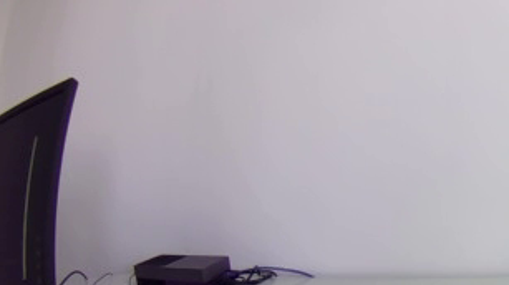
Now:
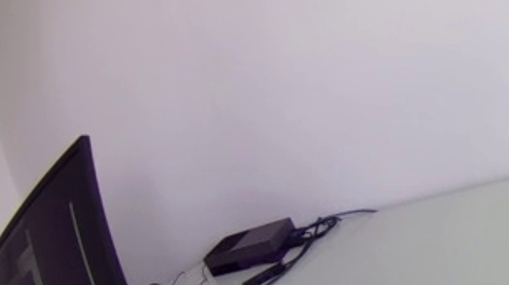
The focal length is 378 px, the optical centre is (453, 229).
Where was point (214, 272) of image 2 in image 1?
[140, 283]
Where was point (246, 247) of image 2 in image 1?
[179, 269]
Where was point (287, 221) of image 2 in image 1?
[225, 259]
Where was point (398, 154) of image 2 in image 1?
[351, 226]
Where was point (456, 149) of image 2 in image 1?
[409, 237]
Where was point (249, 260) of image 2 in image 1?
[177, 284]
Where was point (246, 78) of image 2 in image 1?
[233, 104]
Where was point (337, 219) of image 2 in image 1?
[273, 273]
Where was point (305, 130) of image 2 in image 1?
[271, 174]
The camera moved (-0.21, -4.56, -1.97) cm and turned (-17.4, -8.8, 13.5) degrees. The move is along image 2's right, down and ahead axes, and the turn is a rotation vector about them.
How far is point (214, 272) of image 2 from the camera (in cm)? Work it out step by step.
Same point in image 1: (140, 283)
Lens distortion: too large to triangulate
Depth by eye ≈ 80.8 cm
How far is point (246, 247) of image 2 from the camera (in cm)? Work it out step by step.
Same point in image 1: (179, 269)
Lens distortion: too large to triangulate
Depth by eye ≈ 76.4 cm
